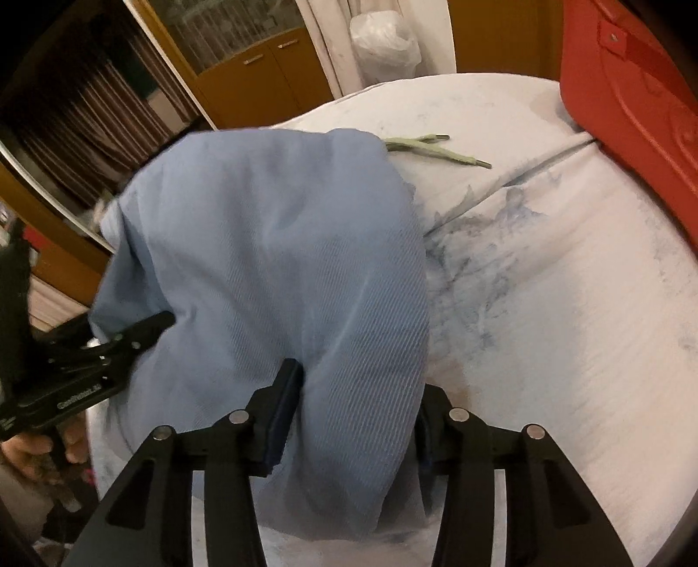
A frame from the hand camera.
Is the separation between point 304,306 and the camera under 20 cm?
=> Yes.
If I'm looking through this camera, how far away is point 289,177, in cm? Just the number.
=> 14.1
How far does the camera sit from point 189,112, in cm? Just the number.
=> 235.4
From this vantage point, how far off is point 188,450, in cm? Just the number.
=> 6.2
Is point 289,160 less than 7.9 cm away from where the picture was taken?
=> No.
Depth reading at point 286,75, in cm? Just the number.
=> 96.3
